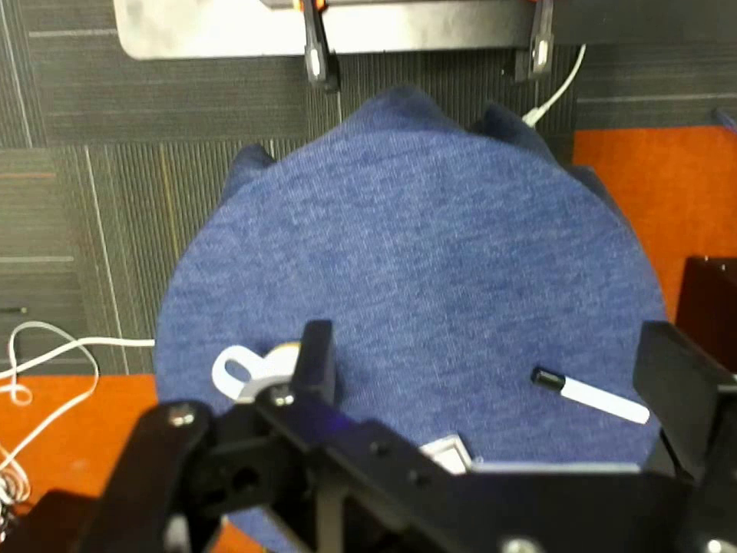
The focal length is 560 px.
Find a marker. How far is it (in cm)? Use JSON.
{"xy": [576, 390], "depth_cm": 65.8}
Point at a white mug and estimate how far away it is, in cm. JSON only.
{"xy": [272, 365], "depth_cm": 57.0}
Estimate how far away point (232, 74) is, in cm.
118.2
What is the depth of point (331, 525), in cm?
9.7
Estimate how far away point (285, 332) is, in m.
0.64
